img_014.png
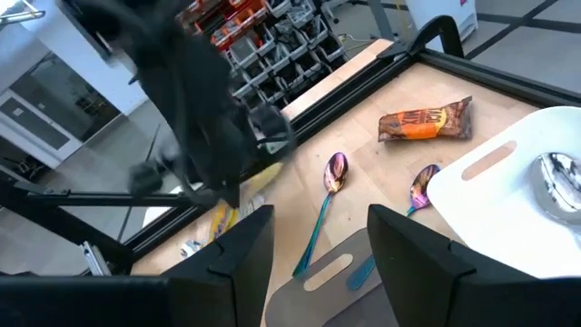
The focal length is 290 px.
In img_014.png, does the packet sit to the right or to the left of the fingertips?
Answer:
Right.
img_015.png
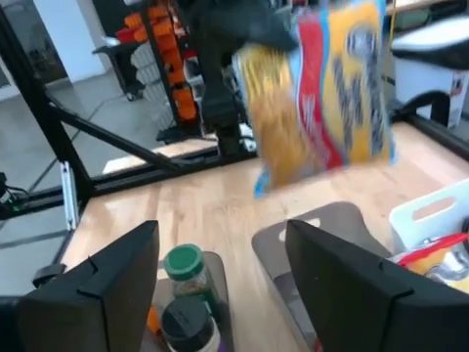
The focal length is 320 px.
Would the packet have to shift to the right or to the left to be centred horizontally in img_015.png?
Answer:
Left.
